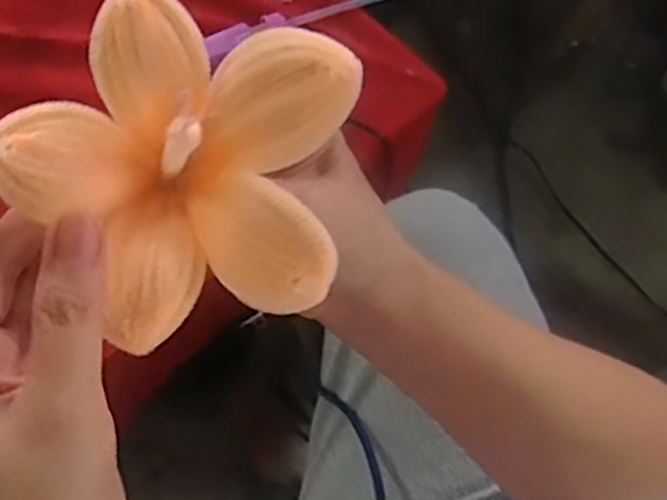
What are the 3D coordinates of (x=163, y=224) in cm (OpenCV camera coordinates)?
(-5.7, -0.8, 23.5)

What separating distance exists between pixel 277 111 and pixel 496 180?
102.8 centimetres

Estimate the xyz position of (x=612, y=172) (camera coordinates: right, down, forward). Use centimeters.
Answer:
(42.1, -12.4, 123.7)

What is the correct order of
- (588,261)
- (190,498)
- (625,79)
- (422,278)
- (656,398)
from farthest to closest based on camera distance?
(625,79) > (588,261) > (190,498) > (656,398) > (422,278)

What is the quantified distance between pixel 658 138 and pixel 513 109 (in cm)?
22.0

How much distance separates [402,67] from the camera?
0.631m

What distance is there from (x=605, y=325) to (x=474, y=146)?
33.2 cm

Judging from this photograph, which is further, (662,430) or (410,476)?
(410,476)

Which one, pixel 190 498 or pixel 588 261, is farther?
pixel 588 261

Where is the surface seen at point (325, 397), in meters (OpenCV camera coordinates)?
(-0.009, 0.108, 0.542)

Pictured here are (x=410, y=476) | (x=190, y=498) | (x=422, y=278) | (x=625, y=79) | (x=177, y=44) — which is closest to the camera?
(x=177, y=44)

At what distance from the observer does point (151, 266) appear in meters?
0.227

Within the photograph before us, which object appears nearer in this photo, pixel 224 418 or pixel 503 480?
pixel 503 480

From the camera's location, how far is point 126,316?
0.734 feet

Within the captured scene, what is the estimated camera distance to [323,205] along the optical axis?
0.996 ft

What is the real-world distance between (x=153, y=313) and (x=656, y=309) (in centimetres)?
106.9

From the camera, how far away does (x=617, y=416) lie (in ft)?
1.168

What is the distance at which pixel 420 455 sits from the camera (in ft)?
1.597

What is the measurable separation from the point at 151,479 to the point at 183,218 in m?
0.808

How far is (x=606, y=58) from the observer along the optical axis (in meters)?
1.323

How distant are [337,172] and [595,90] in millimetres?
1092

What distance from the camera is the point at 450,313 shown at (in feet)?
1.116

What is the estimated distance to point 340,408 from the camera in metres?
0.519
